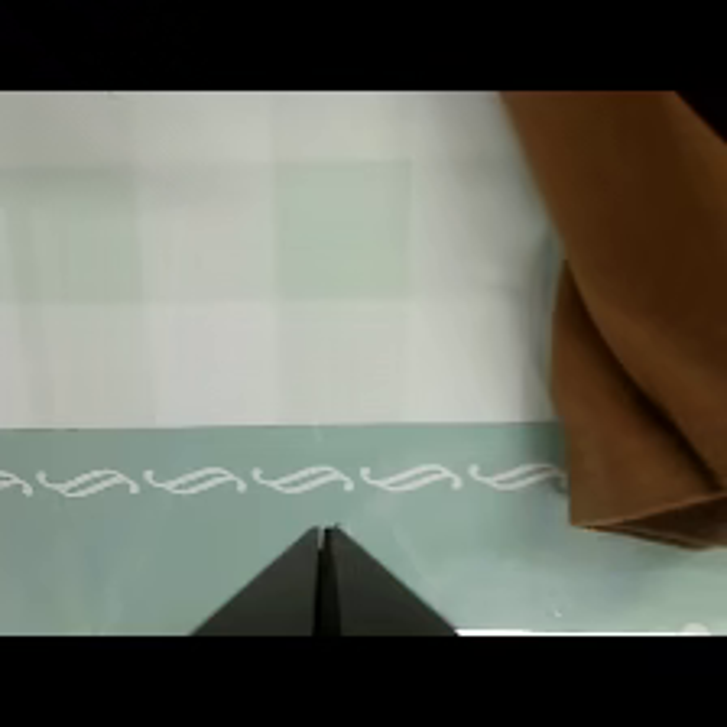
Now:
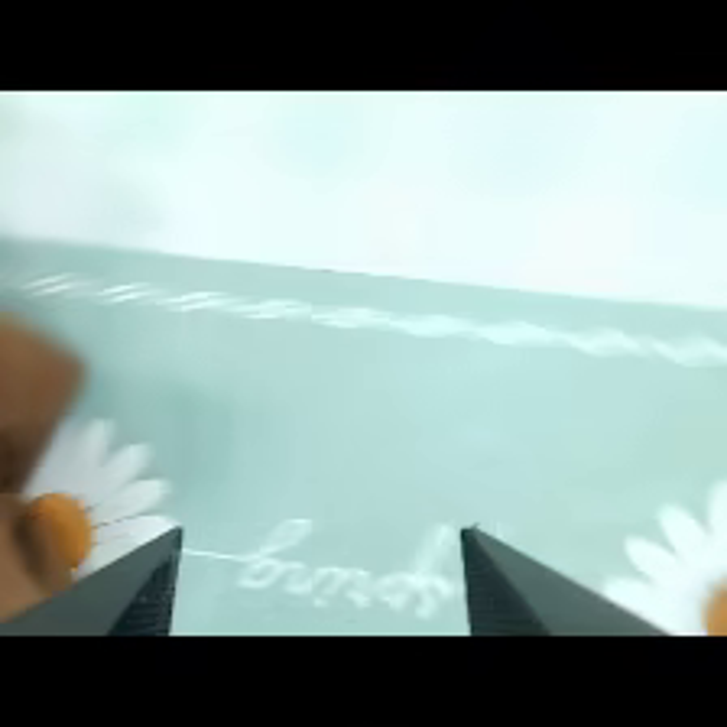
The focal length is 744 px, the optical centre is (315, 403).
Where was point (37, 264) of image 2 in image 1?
out of view
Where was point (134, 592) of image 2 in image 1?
on the gripper
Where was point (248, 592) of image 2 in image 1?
out of view
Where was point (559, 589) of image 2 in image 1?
on the gripper
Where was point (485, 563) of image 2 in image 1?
on the gripper
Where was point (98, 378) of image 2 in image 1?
out of view
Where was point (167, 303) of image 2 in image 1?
out of view
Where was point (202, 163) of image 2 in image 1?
out of view
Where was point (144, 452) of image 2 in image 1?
out of view
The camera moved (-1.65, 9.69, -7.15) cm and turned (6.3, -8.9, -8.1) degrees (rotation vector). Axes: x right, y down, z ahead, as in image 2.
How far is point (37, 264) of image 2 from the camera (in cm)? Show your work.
Same point in image 1: out of view, so can't triangulate
Depth by eye ≈ 35.8 cm
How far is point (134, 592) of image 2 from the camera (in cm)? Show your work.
Same point in image 1: it moves with the camera, so can't triangulate
Depth by eye ≈ 15.5 cm
